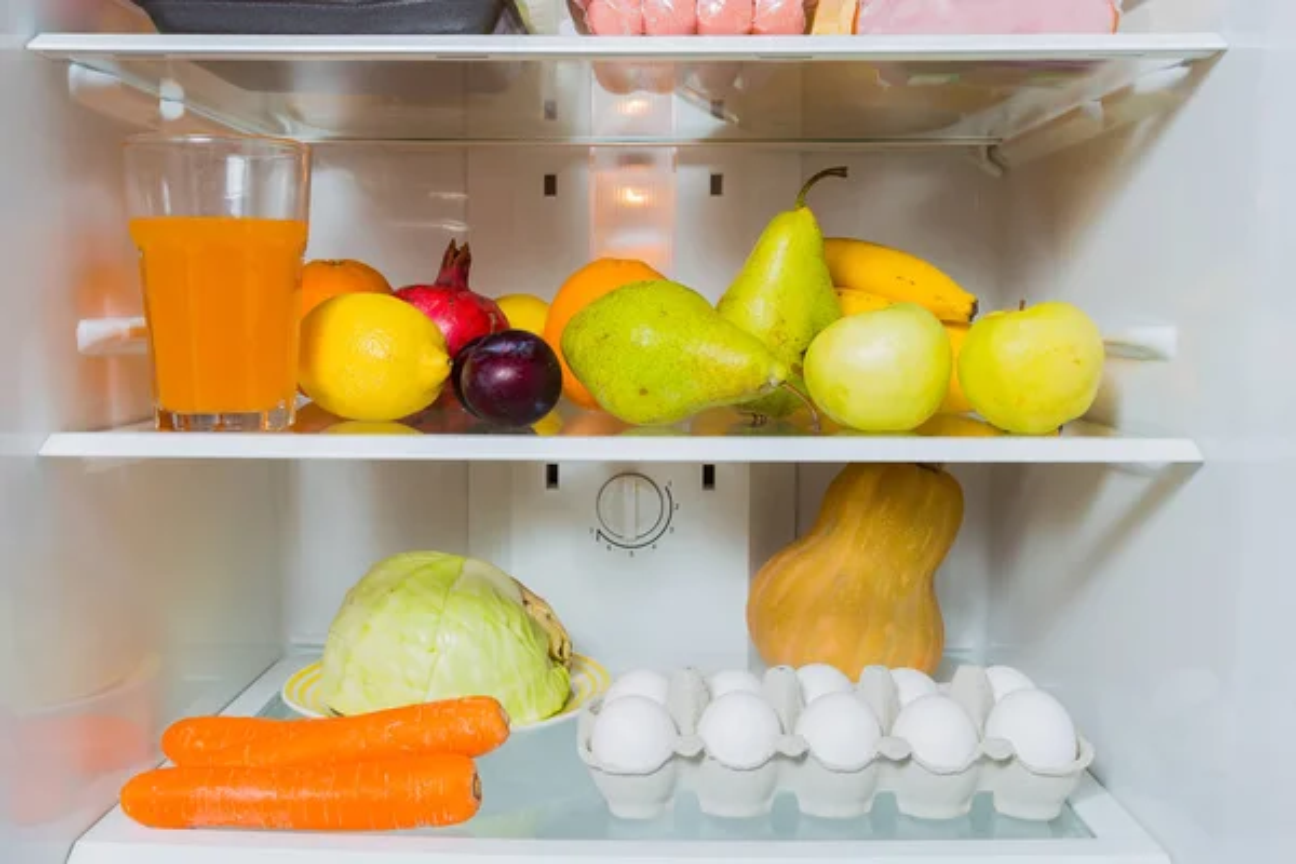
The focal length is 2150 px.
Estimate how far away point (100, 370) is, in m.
1.062
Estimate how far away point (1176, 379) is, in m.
1.033
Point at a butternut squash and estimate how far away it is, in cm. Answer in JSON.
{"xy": [862, 573], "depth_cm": 121.6}
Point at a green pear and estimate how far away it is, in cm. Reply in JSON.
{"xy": [785, 292], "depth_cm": 111.1}
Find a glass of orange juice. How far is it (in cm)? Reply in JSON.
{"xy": [221, 275], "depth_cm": 101.7}
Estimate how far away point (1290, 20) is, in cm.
92.7
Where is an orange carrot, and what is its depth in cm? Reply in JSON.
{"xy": [312, 793], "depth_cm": 104.0}
